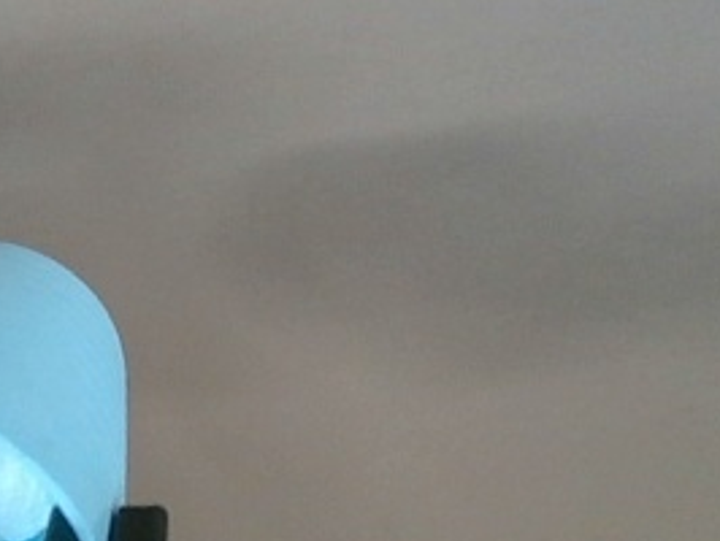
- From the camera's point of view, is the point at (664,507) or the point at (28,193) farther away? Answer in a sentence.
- In this photo, of the point at (28,193) and the point at (664,507), the more distant one is the point at (664,507).
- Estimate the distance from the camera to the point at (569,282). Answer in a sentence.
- The image puts the point at (569,282) at a depth of 341 mm.
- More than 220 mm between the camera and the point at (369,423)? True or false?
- True
